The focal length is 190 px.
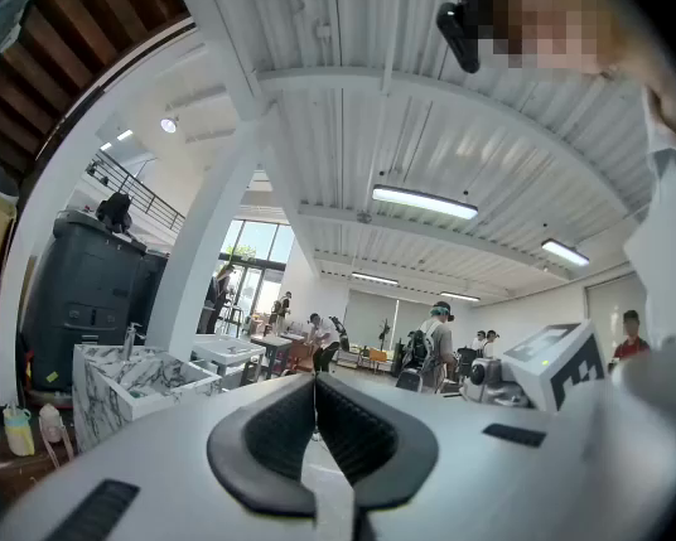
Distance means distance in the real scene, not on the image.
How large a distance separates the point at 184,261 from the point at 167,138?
5.86 meters

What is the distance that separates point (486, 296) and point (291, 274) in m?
5.48

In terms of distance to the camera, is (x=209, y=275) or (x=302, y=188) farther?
(x=302, y=188)

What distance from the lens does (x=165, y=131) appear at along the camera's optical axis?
3310mm

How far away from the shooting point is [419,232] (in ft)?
8.87

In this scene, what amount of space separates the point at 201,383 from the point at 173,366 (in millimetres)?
303

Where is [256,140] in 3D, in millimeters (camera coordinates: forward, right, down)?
(1282, -619, -1057)

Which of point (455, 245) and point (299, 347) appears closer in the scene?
point (455, 245)

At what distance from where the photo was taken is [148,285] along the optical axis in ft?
3.25

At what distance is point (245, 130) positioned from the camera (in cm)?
124.9

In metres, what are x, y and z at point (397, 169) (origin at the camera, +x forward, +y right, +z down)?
(1.934, 0.664, -1.092)

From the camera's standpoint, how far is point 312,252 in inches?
169.78

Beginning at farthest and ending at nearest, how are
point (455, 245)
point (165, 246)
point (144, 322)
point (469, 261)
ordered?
point (165, 246) → point (469, 261) → point (455, 245) → point (144, 322)

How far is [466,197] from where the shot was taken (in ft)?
6.70

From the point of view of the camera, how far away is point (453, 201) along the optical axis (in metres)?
1.80

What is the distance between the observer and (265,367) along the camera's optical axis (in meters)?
2.19

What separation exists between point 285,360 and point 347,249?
2629mm

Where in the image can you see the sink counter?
[138,380]
